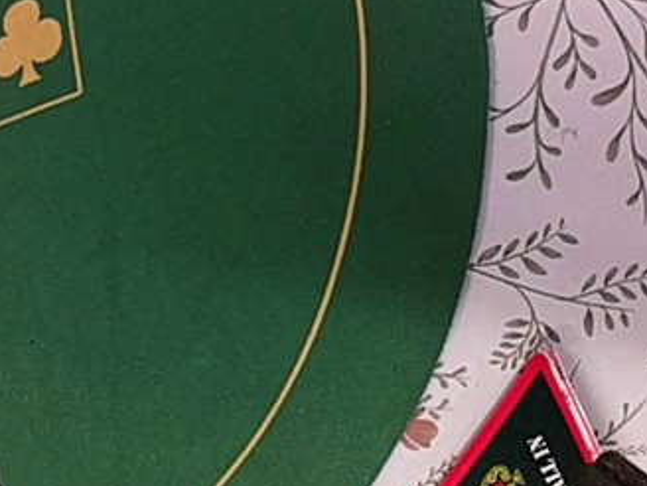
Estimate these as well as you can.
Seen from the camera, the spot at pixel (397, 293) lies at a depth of 19.0 cm.
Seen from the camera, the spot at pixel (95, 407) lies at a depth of 21.2 cm.
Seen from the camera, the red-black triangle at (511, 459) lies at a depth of 18.0 cm.
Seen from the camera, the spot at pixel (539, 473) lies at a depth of 17.9 cm.
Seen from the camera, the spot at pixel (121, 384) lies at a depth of 20.9 cm.
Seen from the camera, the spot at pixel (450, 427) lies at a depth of 18.8 cm.
